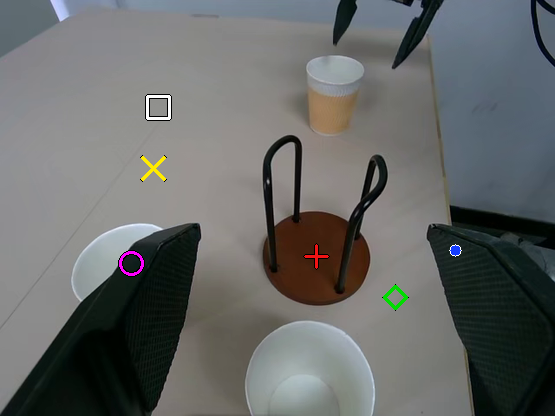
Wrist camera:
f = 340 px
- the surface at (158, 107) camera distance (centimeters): 51
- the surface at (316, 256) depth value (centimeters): 33
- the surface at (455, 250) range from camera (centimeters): 9
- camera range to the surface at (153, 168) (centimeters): 43
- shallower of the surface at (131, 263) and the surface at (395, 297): surface at (131, 263)
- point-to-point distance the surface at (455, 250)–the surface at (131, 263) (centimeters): 8
